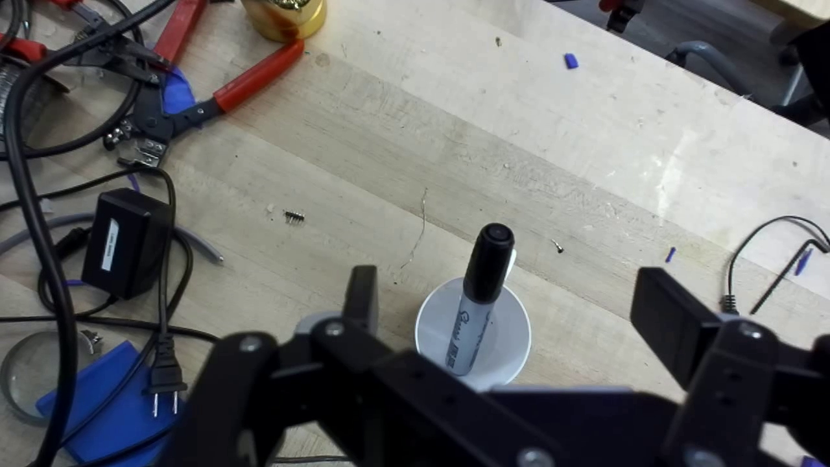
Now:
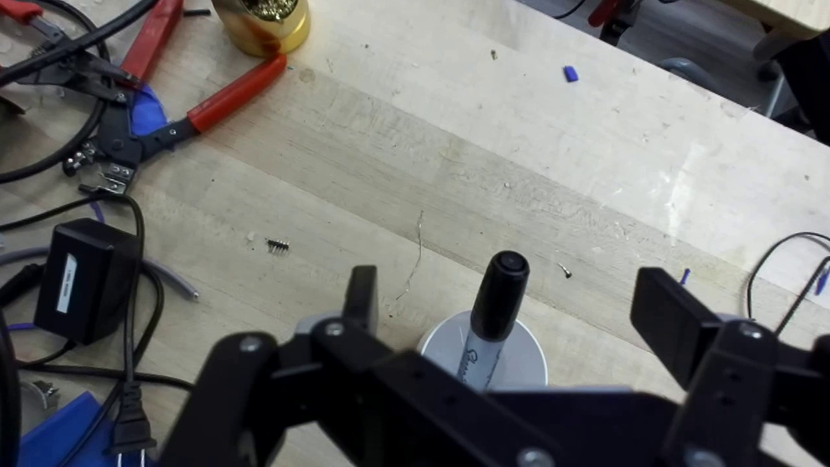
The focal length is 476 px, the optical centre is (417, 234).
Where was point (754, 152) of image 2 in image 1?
[745, 139]
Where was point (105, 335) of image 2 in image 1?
[142, 292]
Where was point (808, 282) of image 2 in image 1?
[788, 263]
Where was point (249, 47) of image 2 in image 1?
[270, 32]
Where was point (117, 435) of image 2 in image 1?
[153, 378]
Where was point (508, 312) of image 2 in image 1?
[496, 279]
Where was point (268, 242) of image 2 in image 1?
[286, 214]
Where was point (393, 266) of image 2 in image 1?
[399, 239]
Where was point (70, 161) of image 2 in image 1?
[109, 136]
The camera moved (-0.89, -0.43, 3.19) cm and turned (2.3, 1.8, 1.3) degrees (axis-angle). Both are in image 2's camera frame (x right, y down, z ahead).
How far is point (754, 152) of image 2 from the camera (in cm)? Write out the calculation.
Same point in image 1: (745, 139)
Lens distortion: small
Without the rotation = (745, 139) rotated by (-2.3, -1.8, -1.3) degrees = (719, 153)
Parallax in x = 719 - 754 = -35 px
Pixels from centre = 719 - 417 = 302 px
Depth = (focal length * move right - pixels from centre * move ahead) / parallax = (476 * (-0.89) - 302 * 3.19) / (-35) = (-423.64 - 963.38) / (-35) = -1387.02 / (-35) = 39.6 cm
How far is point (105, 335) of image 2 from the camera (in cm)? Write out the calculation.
Same point in image 1: (142, 292)
Lens distortion: small
Without the rotation = (142, 292) rotated by (-2.3, -1.8, -1.3) degrees = (122, 319)
Parallax in x = 122 - 105 = 17 px
Pixels from centre = 122 - 417 = -295 px
Depth = (focal length * move right - pixels from centre * move ahead) / parallax = (476 * (-0.89) - (-295) * 3.19) / 17 = (-423.64 - (-941.05)) / 17 = 517.41 / 17 = 30.4 cm
